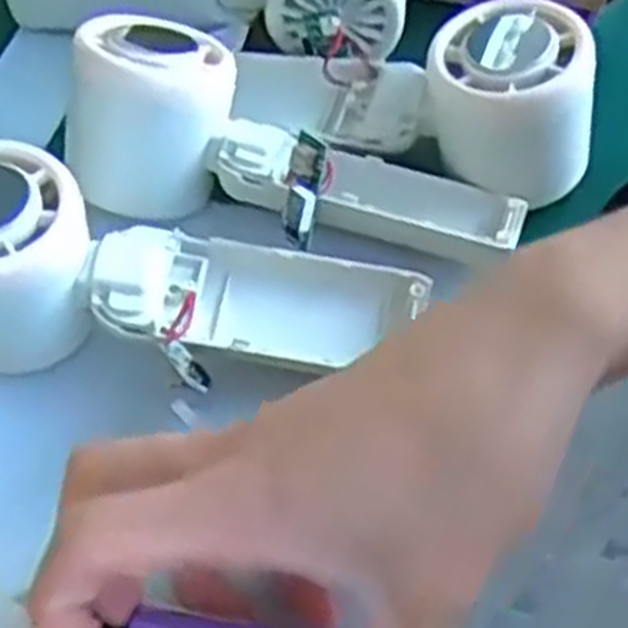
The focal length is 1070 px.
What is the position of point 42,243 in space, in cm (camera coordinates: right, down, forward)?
(-8.3, -2.1, 33.0)

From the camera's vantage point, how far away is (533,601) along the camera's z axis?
0.304m

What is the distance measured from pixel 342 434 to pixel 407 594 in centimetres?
4.2

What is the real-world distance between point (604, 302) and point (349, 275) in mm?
124

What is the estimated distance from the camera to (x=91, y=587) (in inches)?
9.56

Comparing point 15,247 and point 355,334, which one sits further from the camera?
point 355,334

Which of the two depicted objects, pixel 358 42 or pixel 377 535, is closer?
pixel 377 535

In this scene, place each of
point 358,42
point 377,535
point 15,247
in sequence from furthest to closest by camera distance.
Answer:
point 358,42, point 15,247, point 377,535

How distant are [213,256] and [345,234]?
0.153 feet

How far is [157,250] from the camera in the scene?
362 millimetres

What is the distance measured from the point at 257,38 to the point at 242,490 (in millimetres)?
259

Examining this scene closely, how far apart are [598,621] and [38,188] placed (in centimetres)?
21.1

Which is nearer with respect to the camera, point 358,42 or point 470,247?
point 470,247

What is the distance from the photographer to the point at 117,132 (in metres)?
0.380

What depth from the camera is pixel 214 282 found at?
1.198 ft

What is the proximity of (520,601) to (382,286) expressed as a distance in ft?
0.373

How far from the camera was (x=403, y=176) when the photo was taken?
400 mm

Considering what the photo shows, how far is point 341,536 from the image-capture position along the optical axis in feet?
0.795

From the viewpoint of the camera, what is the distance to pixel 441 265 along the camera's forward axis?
37.1 centimetres

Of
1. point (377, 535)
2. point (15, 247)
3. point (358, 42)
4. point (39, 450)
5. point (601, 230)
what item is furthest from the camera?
point (358, 42)

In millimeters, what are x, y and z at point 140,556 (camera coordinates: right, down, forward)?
(-40, 56, 242)

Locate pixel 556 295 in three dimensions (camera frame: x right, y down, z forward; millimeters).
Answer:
(55, -4, 246)

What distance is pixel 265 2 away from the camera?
448 mm
